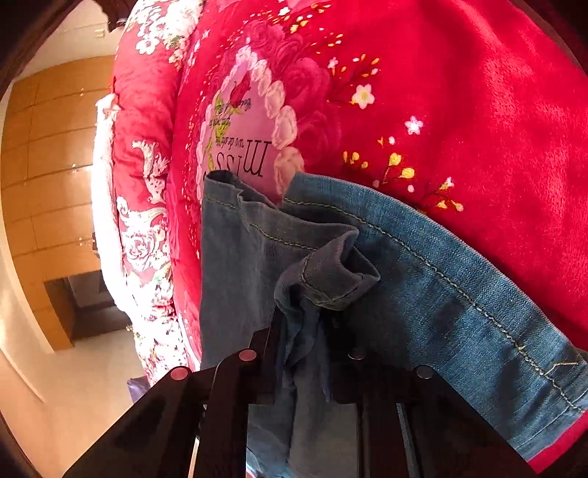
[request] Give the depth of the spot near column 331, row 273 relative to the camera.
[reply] approximately 8.5 cm
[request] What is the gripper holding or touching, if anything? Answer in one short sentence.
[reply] The gripper is pinching a fold of blue denim fabric.
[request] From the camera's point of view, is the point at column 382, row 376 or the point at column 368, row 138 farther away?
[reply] the point at column 368, row 138
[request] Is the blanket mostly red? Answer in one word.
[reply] Yes
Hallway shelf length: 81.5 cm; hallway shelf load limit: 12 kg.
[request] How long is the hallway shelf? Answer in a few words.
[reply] 81.5 cm
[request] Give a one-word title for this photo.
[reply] Denim
